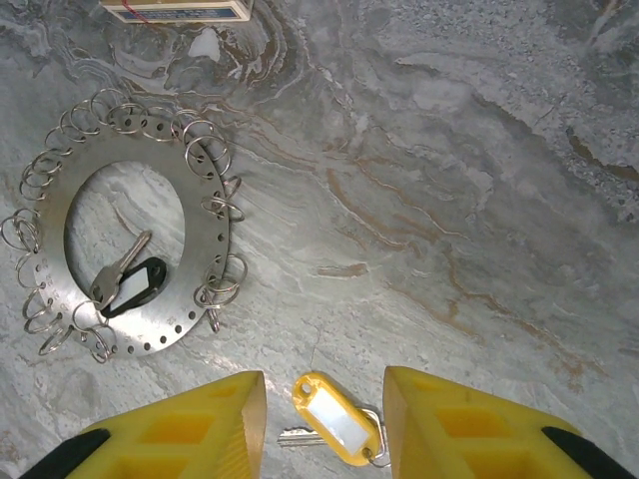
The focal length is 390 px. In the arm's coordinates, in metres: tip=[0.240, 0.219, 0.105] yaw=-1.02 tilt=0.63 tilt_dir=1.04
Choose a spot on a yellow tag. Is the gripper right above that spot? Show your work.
Yellow tag: pixel (331, 419)
Where the gripper would land: (388, 336)
Error right in the picture ≈ -0.027 m
Error up in the picture ≈ -0.038 m
Picture right, in the arm's axes = (cos(yaw), sin(yaw)) = (cos(-1.02), sin(-1.02)) = (0.523, -0.852)
Picture up, in the arm's axes = (-sin(yaw), cos(yaw)) = (0.852, 0.523)
Move = error right · picture right + error up · picture up = -0.027 · (0.523, -0.852) + (-0.038) · (0.852, 0.523) = (-0.046, 0.003) m
Goal = tip + move = (0.240, 0.219) + (-0.046, 0.003) = (0.194, 0.222) m
Length of the move = √((-0.046)² + 0.003²) = 0.046 m
Lined up (within 0.02 m)? 0.046 ≥ 0.02, so no
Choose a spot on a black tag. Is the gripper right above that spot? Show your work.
Black tag: pixel (130, 284)
Where the gripper would land: (388, 336)
Error right in the picture ≈ -0.146 m
Error up in the picture ≈ 0.025 m
Picture right, in the arm's axes = (cos(yaw), sin(yaw)) = (cos(-1.02), sin(-1.02)) = (0.523, -0.852)
Picture up, in the arm's axes = (-sin(yaw), cos(yaw)) = (0.852, 0.523)
Move = error right · picture right + error up · picture up = -0.146 · (0.523, -0.852) + 0.025 · (0.852, 0.523) = (-0.055, 0.137) m
Goal = tip + move = (0.240, 0.219) + (-0.055, 0.137) = (0.185, 0.356) m
Length of the move = √((-0.055)² + 0.137²) = 0.148 m
Lined up (within 0.02 m)? 0.148 ≥ 0.02, so no
